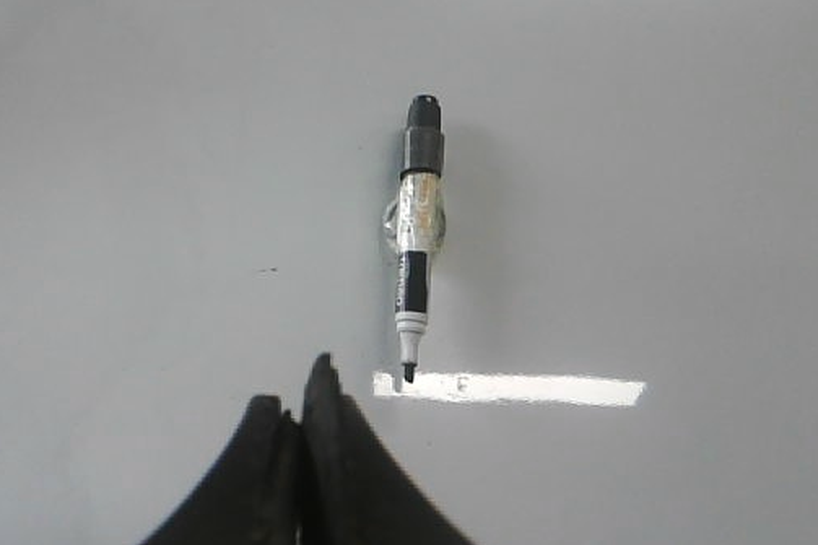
<question>i wonder if the marker is wider than 2.2 inches
(A) No
(B) Yes</question>
<answer>(A)</answer>
<question>how long is the marker
(A) 3 inches
(B) 5 inches</question>
<answer>(B)</answer>
